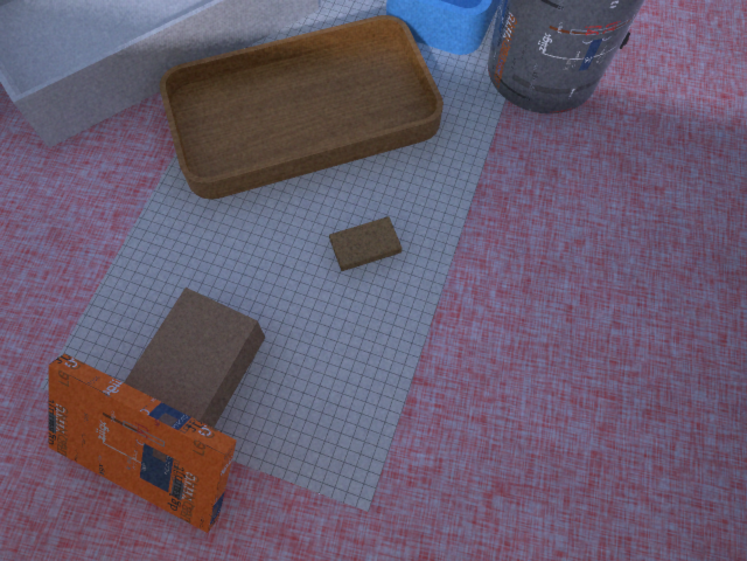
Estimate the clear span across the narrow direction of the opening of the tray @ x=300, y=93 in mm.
117 millimeters
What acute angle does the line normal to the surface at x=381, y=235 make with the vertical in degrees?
0 deg
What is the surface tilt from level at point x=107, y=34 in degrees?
0 deg
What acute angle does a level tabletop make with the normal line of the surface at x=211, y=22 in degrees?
0 deg
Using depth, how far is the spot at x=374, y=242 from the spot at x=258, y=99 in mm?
177 millimeters
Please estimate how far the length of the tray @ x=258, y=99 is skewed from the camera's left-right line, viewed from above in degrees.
19 deg
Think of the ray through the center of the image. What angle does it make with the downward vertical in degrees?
23 deg
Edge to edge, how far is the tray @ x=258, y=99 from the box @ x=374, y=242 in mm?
66 millimeters
